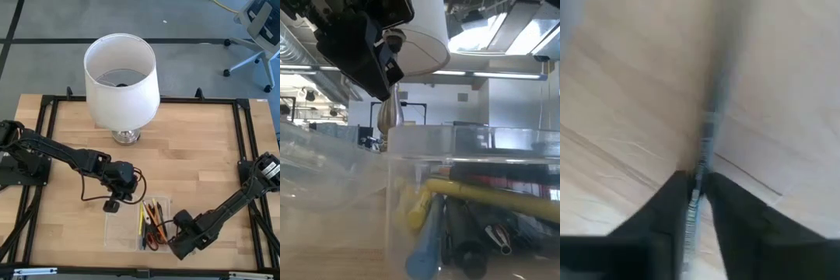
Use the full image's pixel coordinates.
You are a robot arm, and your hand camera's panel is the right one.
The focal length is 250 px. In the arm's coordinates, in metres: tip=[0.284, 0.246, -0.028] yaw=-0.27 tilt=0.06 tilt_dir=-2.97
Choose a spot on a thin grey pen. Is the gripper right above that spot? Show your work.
Thin grey pen: pixel (698, 175)
Where the gripper would land: (700, 182)
Gap right in the image ≈ -0.001 m
Gap up in the image ≈ 0.012 m
Image right, in the arm's axes = (cos(yaw), sin(yaw)) = (cos(-0.27), sin(-0.27)) = (0.964, -0.267)
Image up, in the arm's axes = (-sin(yaw), cos(yaw)) = (0.267, 0.964)
Move = gap right × image right + gap up × image up = -0.001 × (0.964, -0.267) + 0.012 × (0.267, 0.964) = (0.002, 0.012) m
Target = tip + move = (0.284, 0.246) + (0.002, 0.012) = (0.286, 0.258) m
Length of the move = √(0.002² + 0.012²) = 0.012 m
Lined up (within 0.02 m)? 0.012 < 0.02, so yes
